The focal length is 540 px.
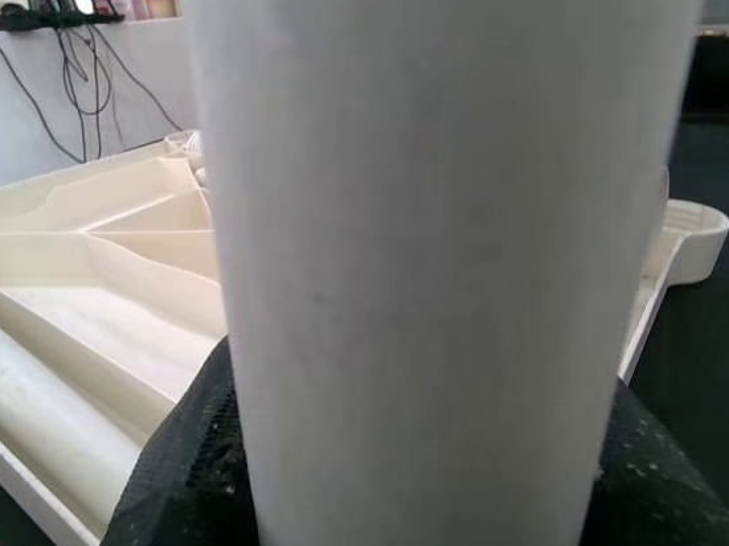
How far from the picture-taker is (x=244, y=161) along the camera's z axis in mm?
50

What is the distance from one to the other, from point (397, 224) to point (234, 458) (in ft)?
0.110

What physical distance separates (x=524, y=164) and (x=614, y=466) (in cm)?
4.0

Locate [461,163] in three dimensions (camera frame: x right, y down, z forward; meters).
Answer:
(0.008, -0.009, 0.045)

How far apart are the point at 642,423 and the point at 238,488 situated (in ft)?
0.163

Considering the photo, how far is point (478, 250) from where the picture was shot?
0.048 m

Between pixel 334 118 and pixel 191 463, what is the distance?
0.041 meters

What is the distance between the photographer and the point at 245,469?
0.060 m

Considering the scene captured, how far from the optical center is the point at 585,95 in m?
0.044

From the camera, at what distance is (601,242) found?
0.165 ft

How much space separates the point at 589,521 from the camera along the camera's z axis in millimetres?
64

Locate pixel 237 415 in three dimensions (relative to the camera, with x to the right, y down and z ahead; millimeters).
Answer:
(-15, 17, 64)

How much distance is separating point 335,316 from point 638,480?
40mm

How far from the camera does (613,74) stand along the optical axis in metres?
0.044

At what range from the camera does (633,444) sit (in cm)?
6.5

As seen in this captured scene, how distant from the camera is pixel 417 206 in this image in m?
0.046

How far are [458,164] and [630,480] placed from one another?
43 mm

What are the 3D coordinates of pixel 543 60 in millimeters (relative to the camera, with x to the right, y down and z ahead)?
(14, -17, 42)
